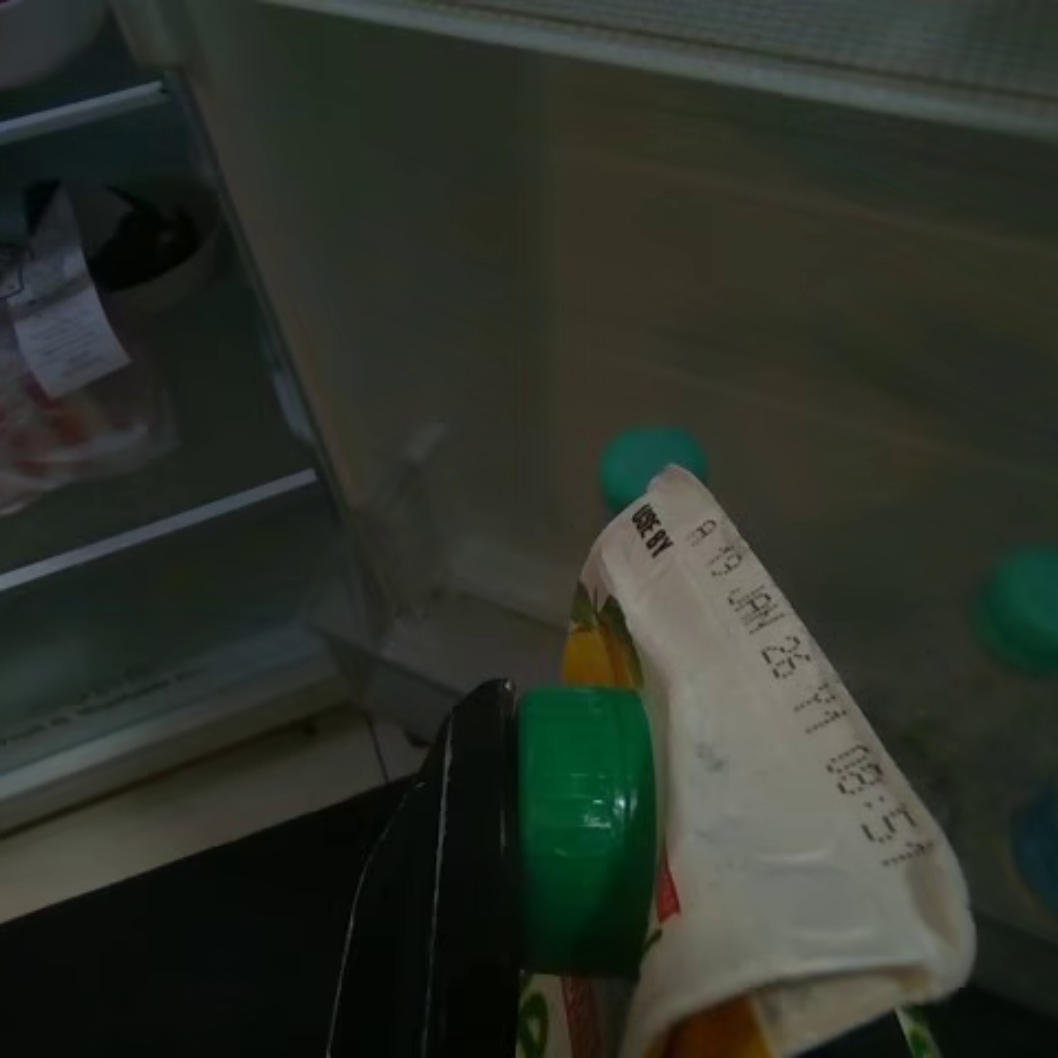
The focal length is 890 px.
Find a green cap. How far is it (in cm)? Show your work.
Pixel: (585, 748)
Opposite edges: (587, 688), (587, 973)
Size in the image = 973 - 688 = 285 px
Physical size: about 2.4 cm
Distance from the camera = focal length * physical size / size in the image = 890 * 2.4 / 285 = 7.5 cm
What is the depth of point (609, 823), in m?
0.07
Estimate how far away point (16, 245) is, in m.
0.58
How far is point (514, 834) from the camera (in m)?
0.07
